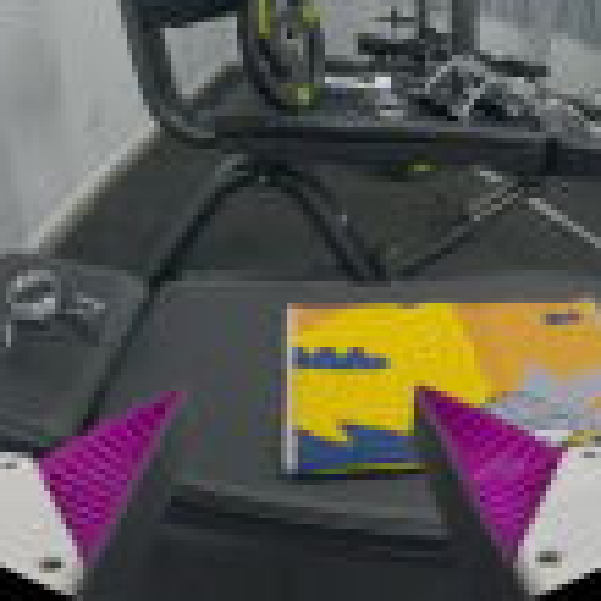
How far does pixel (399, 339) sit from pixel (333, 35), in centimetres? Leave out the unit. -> 448.0
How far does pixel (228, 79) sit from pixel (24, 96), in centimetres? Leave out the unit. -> 231.2
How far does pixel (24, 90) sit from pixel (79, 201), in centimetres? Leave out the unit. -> 53.2
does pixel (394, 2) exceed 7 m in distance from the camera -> No.
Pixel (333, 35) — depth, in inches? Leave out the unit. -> 162.7
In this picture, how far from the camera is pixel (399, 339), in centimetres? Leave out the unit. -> 46.2
